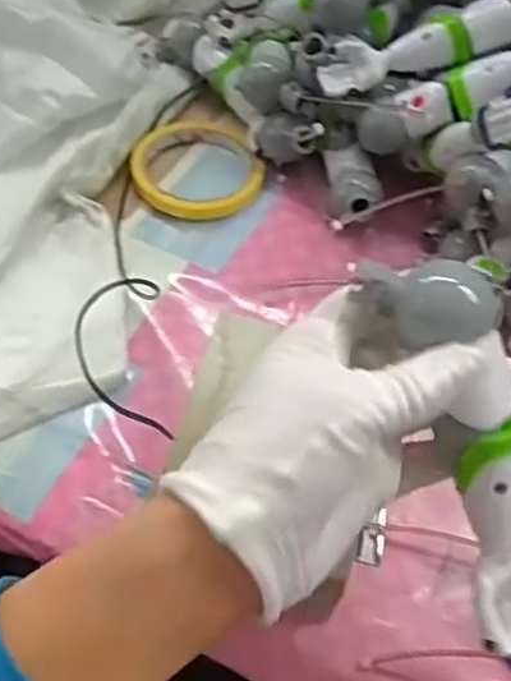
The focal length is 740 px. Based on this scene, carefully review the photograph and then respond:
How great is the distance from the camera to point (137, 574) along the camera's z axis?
0.232 metres

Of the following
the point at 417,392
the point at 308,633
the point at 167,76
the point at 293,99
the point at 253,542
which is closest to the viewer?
the point at 253,542

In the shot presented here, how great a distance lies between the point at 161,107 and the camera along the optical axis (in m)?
0.551

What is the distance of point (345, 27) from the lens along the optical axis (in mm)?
490

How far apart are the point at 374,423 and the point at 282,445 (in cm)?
3.1

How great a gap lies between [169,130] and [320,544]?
384mm

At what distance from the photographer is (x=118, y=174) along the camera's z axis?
0.515m

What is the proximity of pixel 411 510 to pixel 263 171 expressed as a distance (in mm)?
256

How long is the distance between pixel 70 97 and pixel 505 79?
297mm

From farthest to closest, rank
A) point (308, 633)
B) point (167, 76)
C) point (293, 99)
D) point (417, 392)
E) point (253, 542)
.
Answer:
point (167, 76), point (293, 99), point (308, 633), point (417, 392), point (253, 542)

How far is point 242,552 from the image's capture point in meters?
0.225

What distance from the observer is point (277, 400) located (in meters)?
0.241

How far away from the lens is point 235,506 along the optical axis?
22.3 cm

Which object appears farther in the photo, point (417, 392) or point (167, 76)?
point (167, 76)

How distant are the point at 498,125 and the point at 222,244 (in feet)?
0.627

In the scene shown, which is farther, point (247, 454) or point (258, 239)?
point (258, 239)

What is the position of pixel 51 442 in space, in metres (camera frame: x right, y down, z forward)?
(-0.112, 0.056, 0.403)

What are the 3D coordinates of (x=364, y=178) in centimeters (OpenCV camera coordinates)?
(7.3, -10.9, 49.3)

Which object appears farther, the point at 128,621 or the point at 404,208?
the point at 404,208

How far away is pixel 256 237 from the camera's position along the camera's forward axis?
1.655 ft

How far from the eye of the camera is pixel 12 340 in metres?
0.433

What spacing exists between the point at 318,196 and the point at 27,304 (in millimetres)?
215

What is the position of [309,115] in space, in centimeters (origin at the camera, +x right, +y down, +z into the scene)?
(3.8, -15.9, 51.6)
